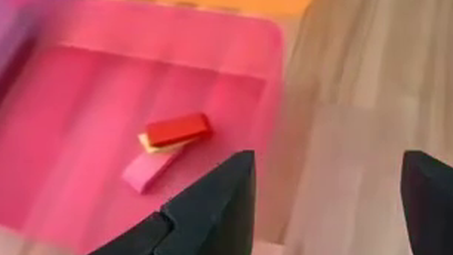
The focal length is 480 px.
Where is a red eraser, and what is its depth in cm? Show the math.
Location: (182, 129)
Opposite edges: (147, 137), (208, 123)
Size in pixels = √((208 - 147)² + (137 - 123)²) = 63 px
Actual size ≈ 4.6 cm
Distance from the camera = focal length × actual size / size in pixels = 480 × 4.6 / 63 = 35.0 cm
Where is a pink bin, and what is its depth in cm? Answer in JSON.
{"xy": [9, 148], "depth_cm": 39.0}
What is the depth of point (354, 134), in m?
0.372
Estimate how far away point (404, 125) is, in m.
0.371
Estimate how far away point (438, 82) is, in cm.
38.9
